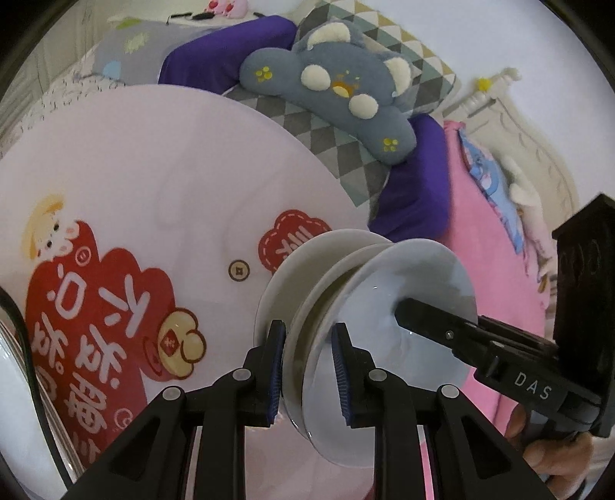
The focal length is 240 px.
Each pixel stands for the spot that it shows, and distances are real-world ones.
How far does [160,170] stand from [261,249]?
11.3 centimetres

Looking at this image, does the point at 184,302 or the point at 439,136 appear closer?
the point at 184,302

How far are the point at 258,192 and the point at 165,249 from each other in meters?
0.093

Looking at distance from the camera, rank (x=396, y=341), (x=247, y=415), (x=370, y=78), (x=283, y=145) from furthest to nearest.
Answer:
(x=370, y=78) → (x=283, y=145) → (x=396, y=341) → (x=247, y=415)

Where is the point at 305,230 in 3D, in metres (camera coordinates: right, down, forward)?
(-0.003, -0.034, 0.219)

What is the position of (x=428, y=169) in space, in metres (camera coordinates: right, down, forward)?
(0.416, -0.348, 0.726)

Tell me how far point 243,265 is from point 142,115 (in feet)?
0.605

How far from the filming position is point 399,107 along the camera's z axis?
77.2 cm

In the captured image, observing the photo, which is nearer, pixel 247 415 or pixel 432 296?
pixel 247 415

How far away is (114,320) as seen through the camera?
12.8 cm

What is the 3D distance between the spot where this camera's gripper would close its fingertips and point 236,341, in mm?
67

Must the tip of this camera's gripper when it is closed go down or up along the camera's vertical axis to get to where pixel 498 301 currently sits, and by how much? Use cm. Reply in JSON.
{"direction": "down", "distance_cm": 10.7}

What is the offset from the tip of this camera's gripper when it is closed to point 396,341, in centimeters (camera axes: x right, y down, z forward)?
(6.8, 2.2, 4.6)

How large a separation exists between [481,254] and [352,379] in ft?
3.215

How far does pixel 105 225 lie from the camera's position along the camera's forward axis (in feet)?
0.435

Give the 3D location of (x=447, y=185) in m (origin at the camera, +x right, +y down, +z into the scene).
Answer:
(0.517, -0.313, 0.766)

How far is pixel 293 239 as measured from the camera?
0.212 m

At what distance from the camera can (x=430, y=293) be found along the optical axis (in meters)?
0.160

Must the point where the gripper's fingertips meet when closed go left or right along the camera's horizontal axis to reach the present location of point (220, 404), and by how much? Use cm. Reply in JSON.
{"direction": "left", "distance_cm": 2.7}

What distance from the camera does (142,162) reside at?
0.514ft

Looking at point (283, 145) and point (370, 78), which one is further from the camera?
point (370, 78)

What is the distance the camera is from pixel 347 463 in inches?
4.00

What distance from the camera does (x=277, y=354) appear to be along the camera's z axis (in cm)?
9.4

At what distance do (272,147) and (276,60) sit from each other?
0.696 meters

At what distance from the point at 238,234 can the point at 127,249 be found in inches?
3.55

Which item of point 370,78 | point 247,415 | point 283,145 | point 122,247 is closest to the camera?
point 247,415

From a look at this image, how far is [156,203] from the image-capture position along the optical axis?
15.9cm
